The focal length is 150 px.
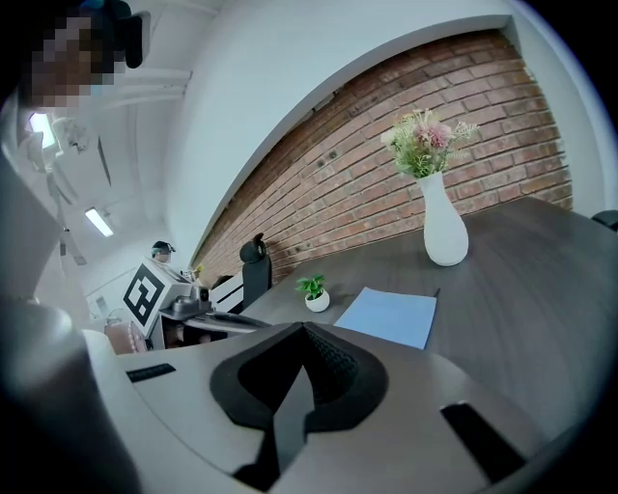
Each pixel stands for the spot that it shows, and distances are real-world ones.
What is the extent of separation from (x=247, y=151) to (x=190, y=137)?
918mm

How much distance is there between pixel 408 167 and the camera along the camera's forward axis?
23.2 cm

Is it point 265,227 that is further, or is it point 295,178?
point 265,227

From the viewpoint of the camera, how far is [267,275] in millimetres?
764

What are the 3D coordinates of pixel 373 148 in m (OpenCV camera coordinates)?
(0.284, -0.426, 0.492)

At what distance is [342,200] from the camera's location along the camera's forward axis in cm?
66.3

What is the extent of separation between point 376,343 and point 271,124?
817 mm

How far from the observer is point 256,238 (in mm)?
874

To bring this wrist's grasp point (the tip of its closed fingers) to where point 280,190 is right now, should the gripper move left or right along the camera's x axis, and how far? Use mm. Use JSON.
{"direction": "left", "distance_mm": 136}

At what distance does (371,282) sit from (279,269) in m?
0.865

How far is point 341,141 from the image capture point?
0.546 m

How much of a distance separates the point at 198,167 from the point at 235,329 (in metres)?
1.492

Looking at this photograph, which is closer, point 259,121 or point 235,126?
point 259,121

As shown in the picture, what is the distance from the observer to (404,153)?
220 millimetres

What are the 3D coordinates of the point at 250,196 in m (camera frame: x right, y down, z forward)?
(-0.394, -0.407, 1.000)

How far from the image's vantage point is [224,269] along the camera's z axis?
6.145 ft

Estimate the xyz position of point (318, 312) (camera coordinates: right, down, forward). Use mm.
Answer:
(37, 162, 371)

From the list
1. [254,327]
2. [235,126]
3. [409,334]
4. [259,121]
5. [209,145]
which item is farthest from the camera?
[209,145]

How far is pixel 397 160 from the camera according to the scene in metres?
0.269

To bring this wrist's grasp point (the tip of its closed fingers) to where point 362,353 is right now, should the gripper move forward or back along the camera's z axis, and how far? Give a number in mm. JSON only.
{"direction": "back", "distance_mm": 45}

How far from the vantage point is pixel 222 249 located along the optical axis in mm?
1648

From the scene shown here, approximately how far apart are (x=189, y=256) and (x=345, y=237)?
280.1 centimetres

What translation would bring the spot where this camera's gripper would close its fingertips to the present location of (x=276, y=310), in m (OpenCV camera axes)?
(-0.090, 0.155, 0.384)

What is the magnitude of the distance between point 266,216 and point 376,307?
35.36 inches

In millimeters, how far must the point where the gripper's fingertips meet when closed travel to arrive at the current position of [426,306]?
244

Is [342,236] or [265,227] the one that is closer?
[342,236]

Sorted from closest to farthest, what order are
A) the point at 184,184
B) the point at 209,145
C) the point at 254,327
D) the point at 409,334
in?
the point at 254,327 → the point at 409,334 → the point at 209,145 → the point at 184,184
